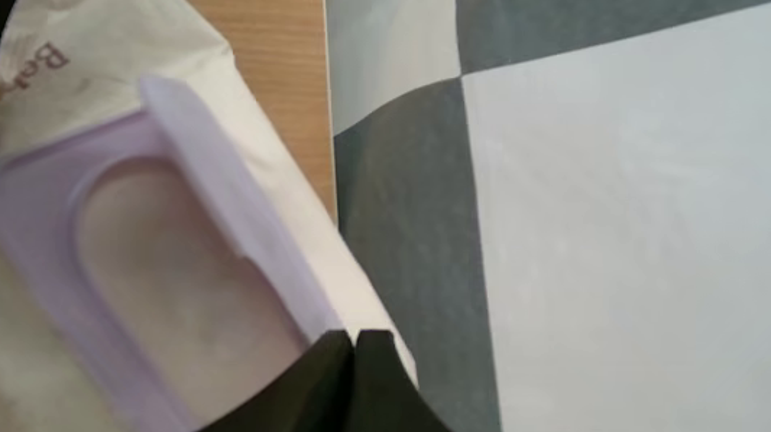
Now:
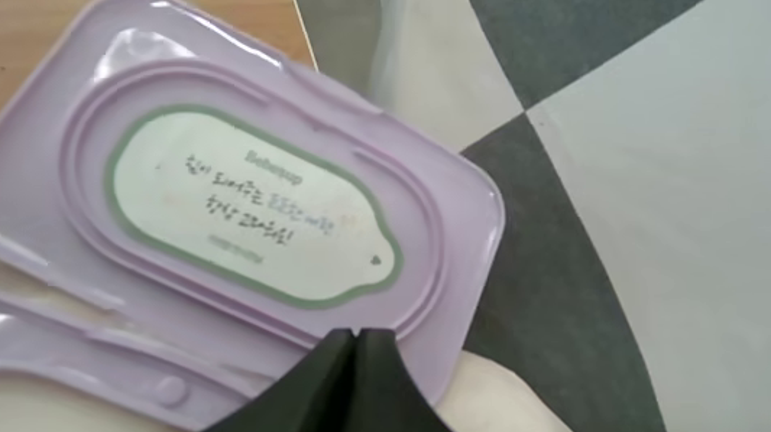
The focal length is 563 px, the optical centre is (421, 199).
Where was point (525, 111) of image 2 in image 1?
[461, 76]
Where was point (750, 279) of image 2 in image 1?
[559, 212]
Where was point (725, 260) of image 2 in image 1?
[550, 199]
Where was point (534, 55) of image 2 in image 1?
[480, 42]
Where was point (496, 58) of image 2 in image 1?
[453, 34]
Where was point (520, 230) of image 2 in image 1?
[430, 153]
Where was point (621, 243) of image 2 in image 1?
[494, 176]
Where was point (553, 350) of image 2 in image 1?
[426, 237]
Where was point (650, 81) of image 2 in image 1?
[544, 83]
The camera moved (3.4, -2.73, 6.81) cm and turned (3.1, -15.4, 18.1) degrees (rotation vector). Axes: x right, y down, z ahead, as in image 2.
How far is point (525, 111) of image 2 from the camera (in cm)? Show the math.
Match in image 1: (461, 76)
Lens distortion: small
Without the rotation = (461, 76) rotated by (-3.1, 15.4, -18.1) degrees = (578, 71)
Parallax in x = 578 - 525 = 53 px
Pixels from centre = 578 - 421 = 157 px
Depth = (focal length * move right - pixels from centre * move ahead) / parallax = (563 * 3.4 - 157 * 6.81) / 53 = (1914.2 - 1069.17) / 53 = 845.03 / 53 = 15.9 cm
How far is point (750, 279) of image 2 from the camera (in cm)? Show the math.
Match in image 1: (559, 212)
Lens distortion: small
Without the rotation = (559, 212) rotated by (-3.1, 15.4, -18.1) degrees = (735, 171)
Parallax in y = 171 - 279 = -108 px
Pixels from centre = 171 - 199 = -28 px
Depth = (focal length * move down - pixels from centre * move ahead) / parallax = (563 * (-2.73) - (-28) * 6.81) / (-108) = (-1536.99 - (-190.68)) / (-108) = -1346.31 / (-108) = 12.5 cm
